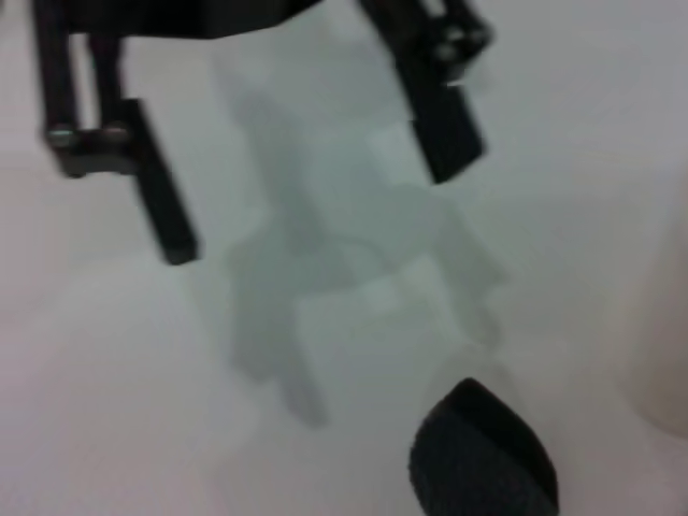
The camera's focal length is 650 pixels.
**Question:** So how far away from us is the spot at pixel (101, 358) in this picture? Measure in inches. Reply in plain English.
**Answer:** About 9.6 inches.

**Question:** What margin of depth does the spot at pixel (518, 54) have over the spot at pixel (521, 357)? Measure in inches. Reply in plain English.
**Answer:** 3.8 inches, approximately.

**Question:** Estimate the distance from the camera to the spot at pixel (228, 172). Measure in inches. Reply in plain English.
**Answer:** I'd say 11.6 inches.

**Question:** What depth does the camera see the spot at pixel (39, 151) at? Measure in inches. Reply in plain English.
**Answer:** Roughly 11.6 inches.

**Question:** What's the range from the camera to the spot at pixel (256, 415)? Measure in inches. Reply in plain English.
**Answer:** Depth: 9.2 inches.

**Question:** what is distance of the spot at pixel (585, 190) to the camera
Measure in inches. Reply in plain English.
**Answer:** 11.8 inches or so.

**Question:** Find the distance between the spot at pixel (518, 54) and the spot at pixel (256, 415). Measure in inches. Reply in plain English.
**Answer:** They're about 9.3 inches apart.

